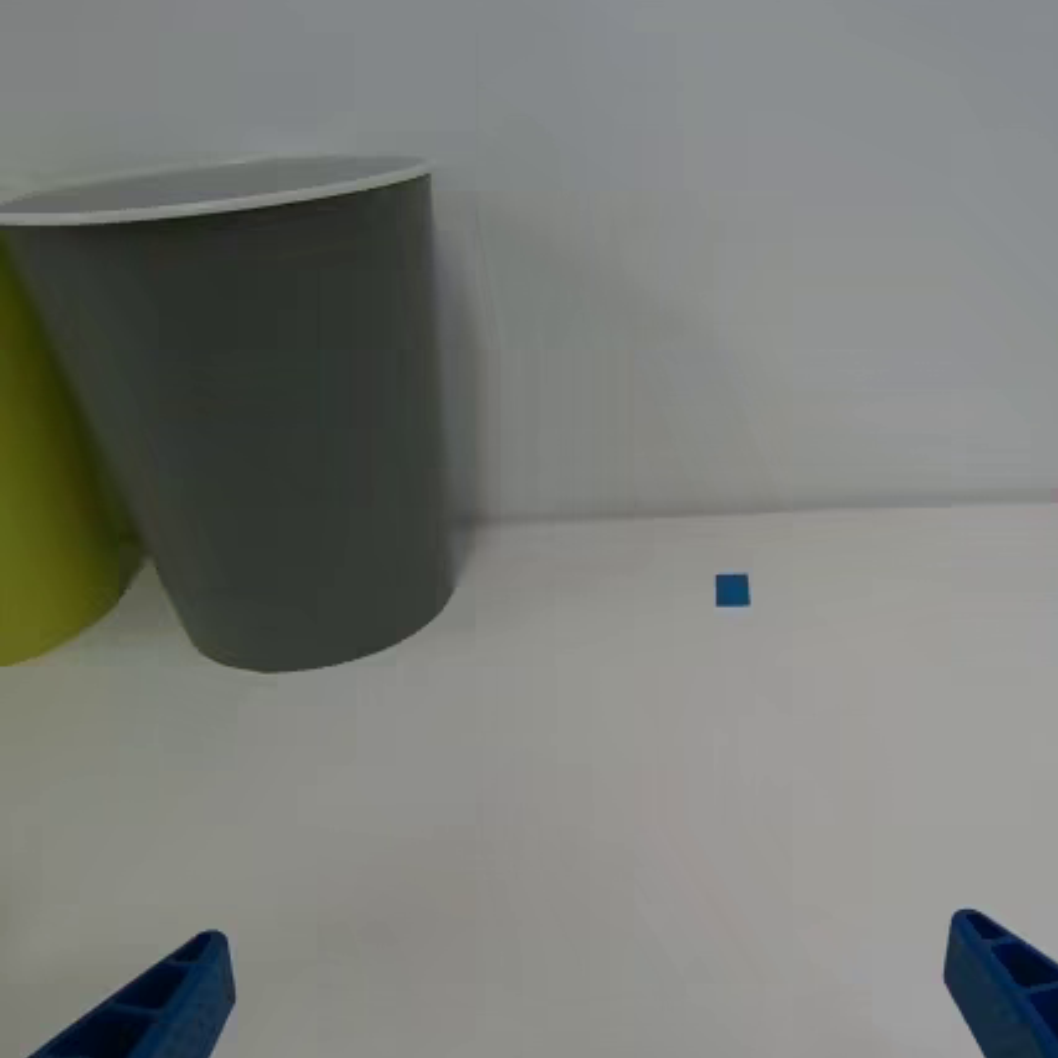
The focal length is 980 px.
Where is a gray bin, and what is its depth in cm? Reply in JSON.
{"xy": [273, 405], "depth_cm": 42.8}
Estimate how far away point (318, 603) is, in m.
0.494
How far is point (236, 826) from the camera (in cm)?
41.4
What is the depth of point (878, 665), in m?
0.485
